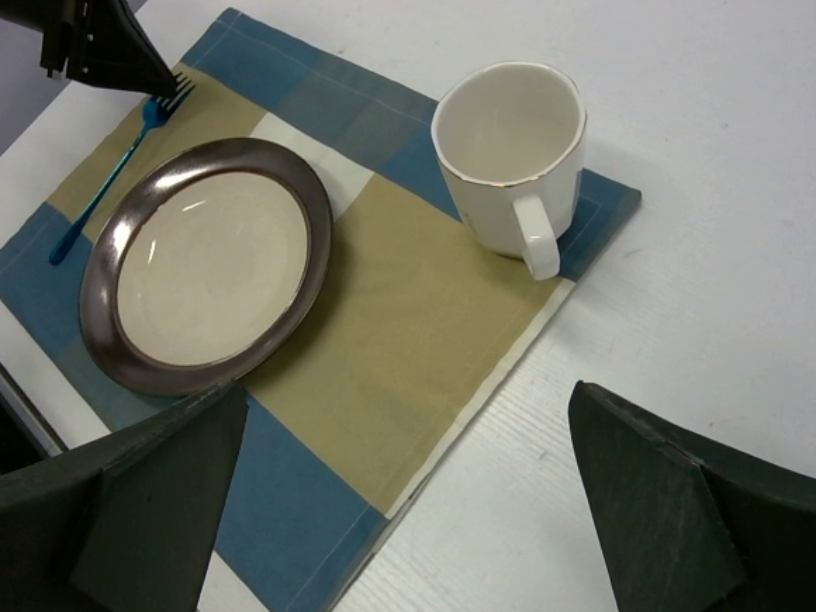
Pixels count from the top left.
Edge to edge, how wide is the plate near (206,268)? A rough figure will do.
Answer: Probably around 9 in.
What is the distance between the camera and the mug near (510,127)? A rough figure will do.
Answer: The mug near (510,127) sits about 13 in away.
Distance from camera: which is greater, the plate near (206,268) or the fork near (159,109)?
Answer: The fork is the more distant one.
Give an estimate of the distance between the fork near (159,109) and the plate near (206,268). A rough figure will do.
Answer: It comes to 8 in.
